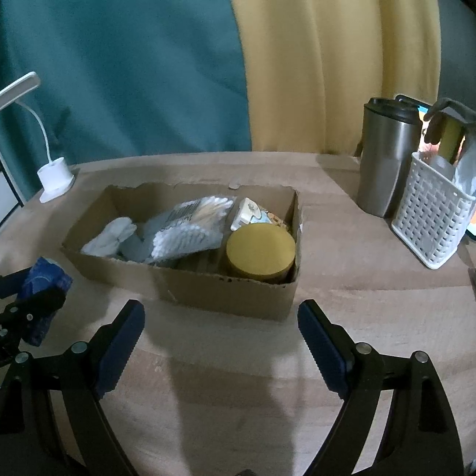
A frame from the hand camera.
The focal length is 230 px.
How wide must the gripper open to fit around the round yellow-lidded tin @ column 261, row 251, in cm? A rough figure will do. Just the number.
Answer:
6
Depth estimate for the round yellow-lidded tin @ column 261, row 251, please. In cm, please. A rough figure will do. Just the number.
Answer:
17
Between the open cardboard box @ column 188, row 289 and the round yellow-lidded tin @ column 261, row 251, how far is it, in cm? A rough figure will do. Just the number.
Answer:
7
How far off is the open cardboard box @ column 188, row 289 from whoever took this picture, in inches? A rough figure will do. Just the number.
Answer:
7
